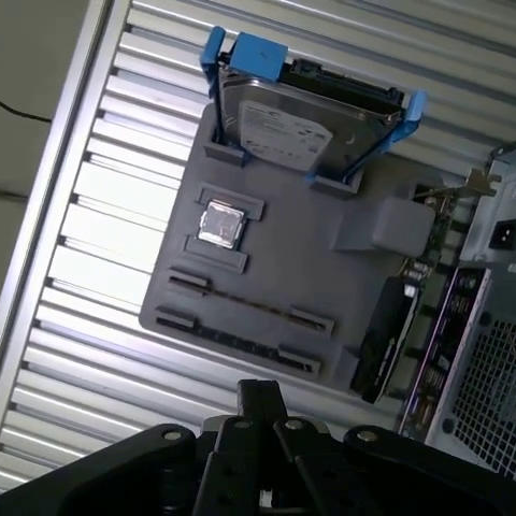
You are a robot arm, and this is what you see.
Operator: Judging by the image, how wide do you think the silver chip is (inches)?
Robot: 1.4 inches
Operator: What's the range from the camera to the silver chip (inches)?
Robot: 14.1 inches
